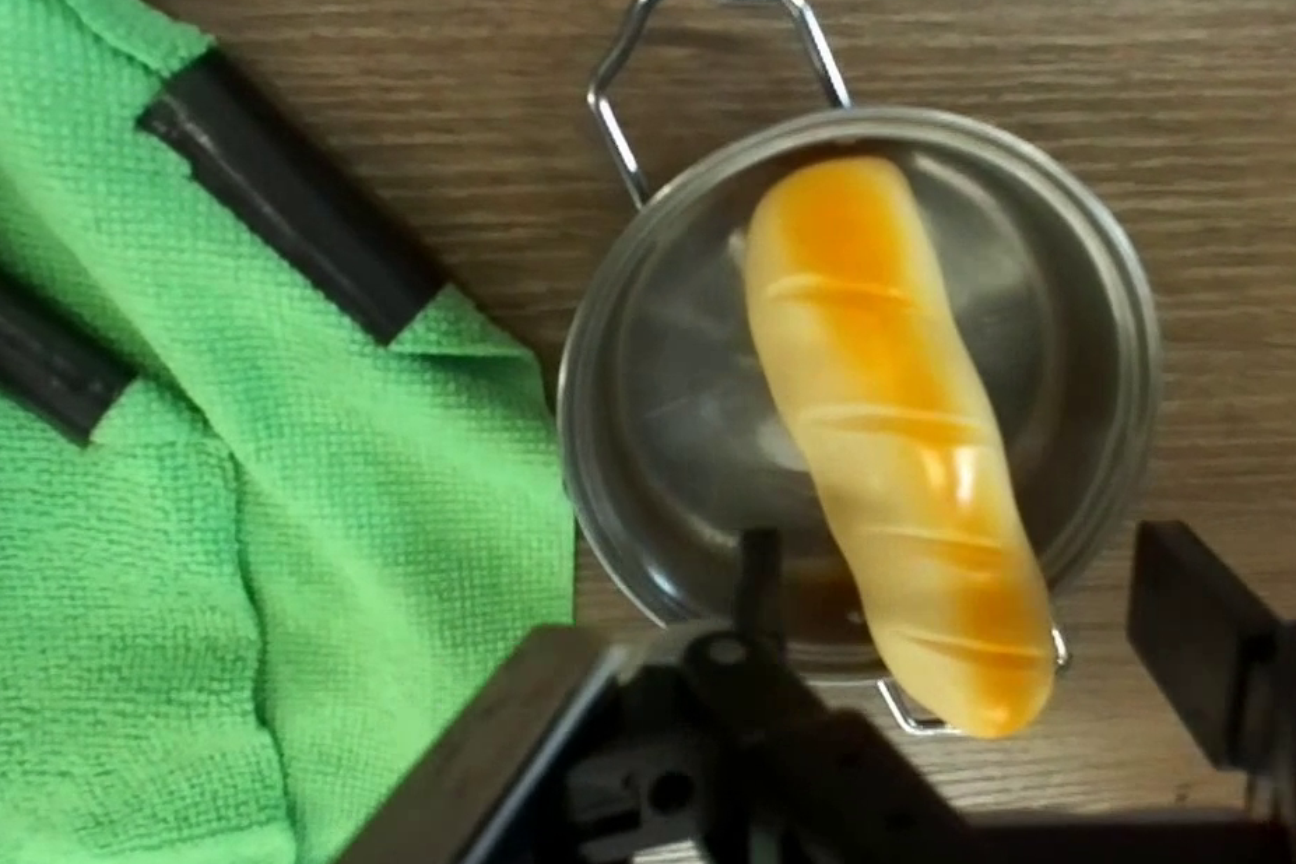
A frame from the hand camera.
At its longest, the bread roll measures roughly 4 inches.
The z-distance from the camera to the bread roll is 6 inches.
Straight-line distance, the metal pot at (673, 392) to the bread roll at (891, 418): 2 inches.
